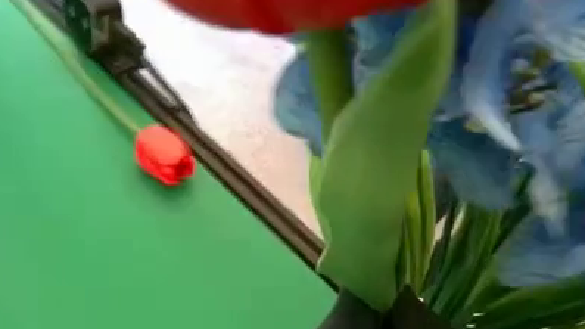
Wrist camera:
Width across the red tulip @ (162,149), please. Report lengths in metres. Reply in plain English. The width of the red tulip @ (162,149) is 0.047 m.
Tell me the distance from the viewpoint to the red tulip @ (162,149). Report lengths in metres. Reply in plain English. The camera sees the red tulip @ (162,149) at a depth of 0.349 m.
